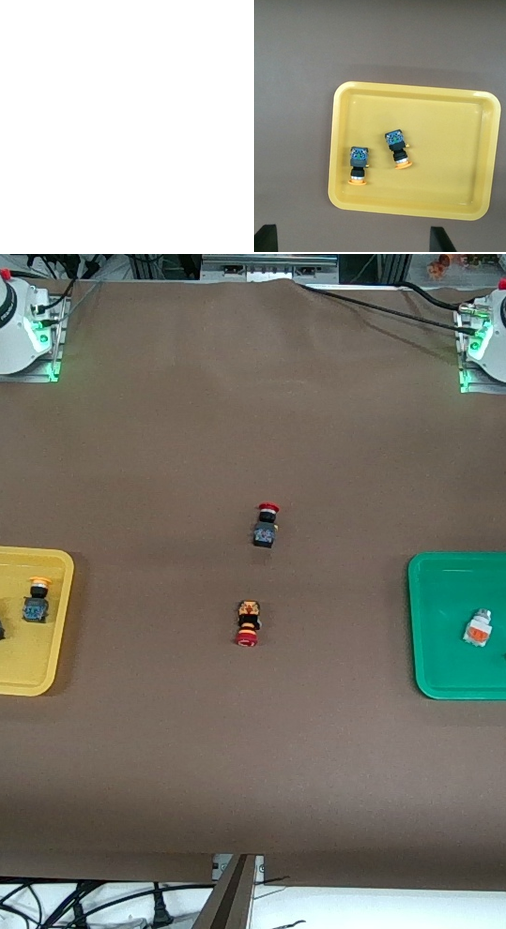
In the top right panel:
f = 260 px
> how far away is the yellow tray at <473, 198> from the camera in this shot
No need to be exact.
Somewhere near 0.55 meters.
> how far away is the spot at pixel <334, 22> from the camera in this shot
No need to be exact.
Somewhere near 0.55 meters.
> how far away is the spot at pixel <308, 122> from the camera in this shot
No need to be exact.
Somewhere near 0.56 meters.
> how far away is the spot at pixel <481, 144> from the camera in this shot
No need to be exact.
Somewhere near 0.55 meters.
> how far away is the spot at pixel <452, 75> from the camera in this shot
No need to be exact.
Somewhere near 0.54 meters.
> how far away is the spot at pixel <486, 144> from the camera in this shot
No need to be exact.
Somewhere near 0.53 meters.
